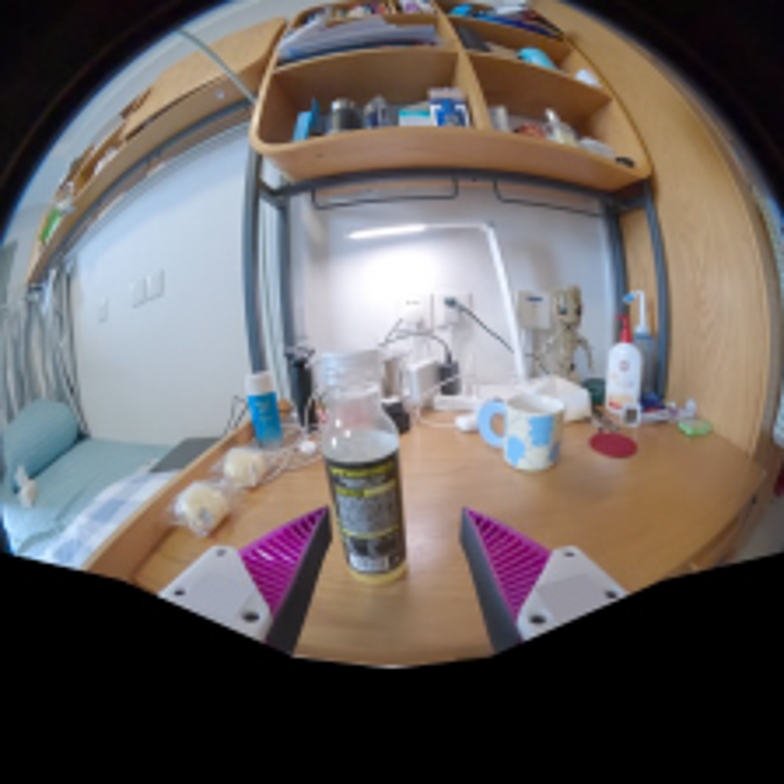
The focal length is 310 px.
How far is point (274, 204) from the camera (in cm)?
55.8
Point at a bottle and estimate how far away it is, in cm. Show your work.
Pixel: (362, 446)
Edge pixels: (329, 480), (398, 474)
Size in the image = √((398 − 329)² + (480 − 474)²) = 69 px
Physical size ≈ 4.4 cm
Distance = focal length × physical size / size in the image = 310 × 4.4 / 69 = 19.8 cm
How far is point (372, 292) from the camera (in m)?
0.686
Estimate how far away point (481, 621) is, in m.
0.164
